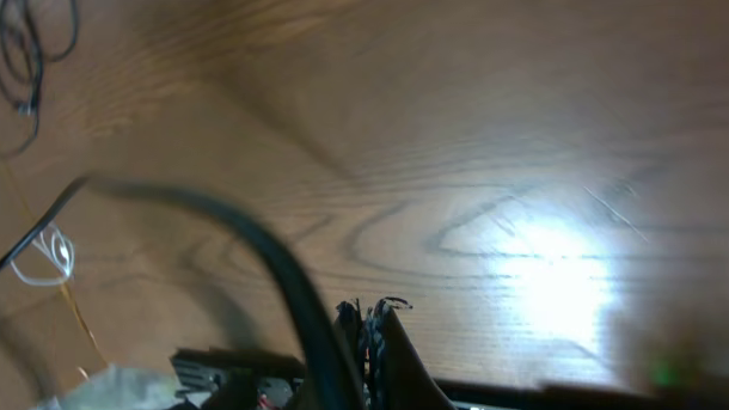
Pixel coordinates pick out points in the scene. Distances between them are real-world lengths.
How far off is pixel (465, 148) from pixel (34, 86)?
Around 721 mm

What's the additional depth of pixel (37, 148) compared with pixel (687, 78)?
Around 458 mm

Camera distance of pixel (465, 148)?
Around 319 mm

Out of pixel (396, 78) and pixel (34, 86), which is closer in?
Pixel (396, 78)

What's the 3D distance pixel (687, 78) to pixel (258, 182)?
Around 387 mm

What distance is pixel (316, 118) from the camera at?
Around 379 mm

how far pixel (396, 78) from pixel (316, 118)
Around 94 mm

